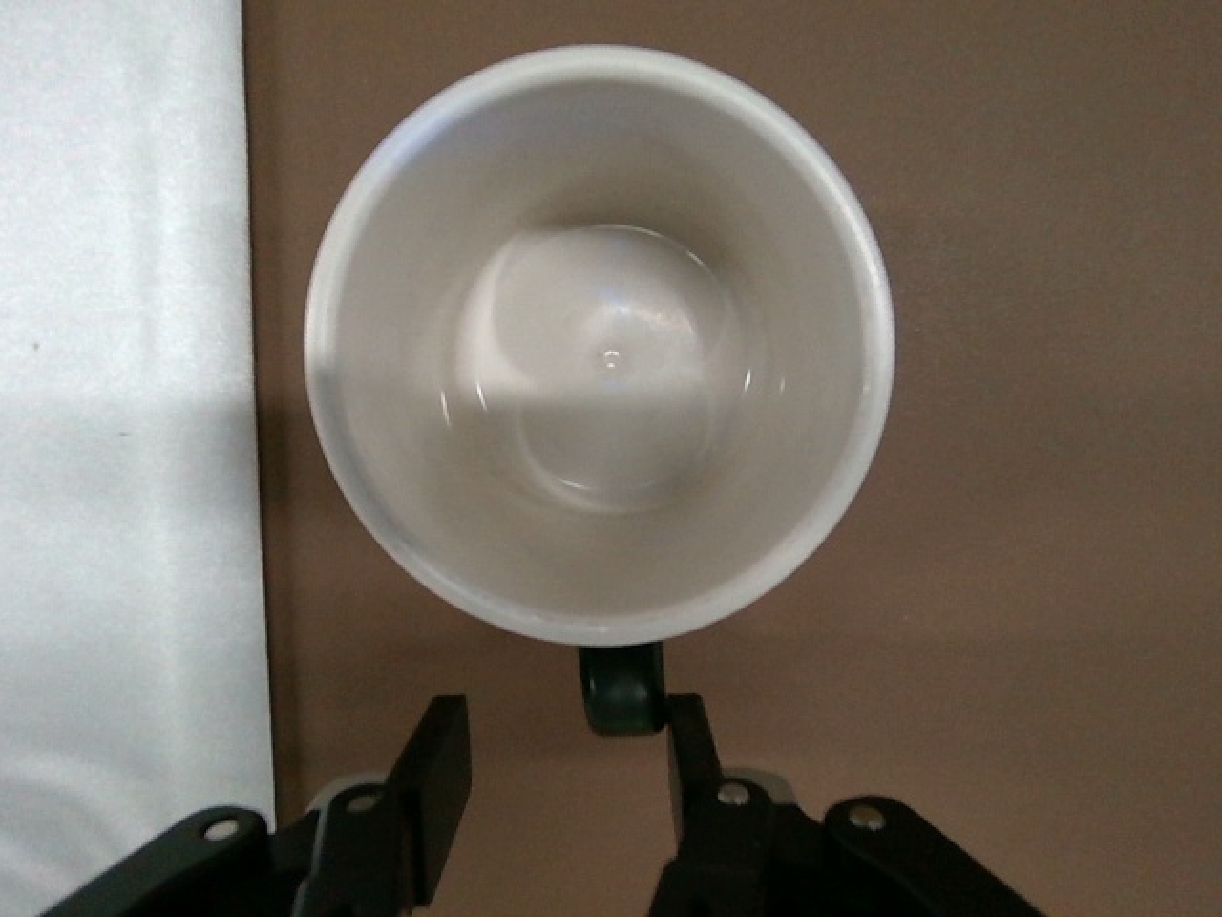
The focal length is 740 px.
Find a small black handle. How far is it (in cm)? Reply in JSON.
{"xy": [621, 690], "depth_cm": 15.4}
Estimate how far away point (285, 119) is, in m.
0.199
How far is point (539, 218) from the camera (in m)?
0.185
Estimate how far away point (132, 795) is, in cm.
22.5
